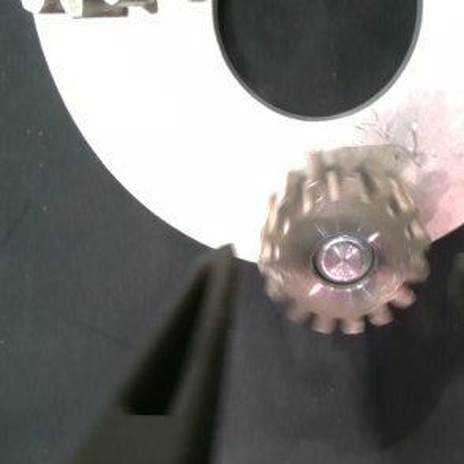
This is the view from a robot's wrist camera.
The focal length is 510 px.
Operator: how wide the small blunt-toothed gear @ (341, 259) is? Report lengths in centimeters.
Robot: Probably around 4.0 centimeters.
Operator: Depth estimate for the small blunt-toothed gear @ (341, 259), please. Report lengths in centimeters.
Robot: Around 11.9 centimeters.
